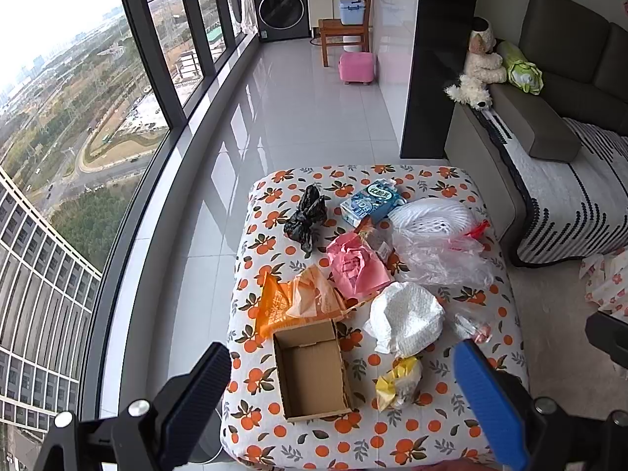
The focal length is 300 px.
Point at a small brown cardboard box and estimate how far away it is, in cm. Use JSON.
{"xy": [311, 370], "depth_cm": 46.0}
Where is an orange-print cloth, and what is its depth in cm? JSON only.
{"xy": [434, 428], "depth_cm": 41.0}
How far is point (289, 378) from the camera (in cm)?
45.6
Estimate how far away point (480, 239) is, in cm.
58.5
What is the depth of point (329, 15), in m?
2.468
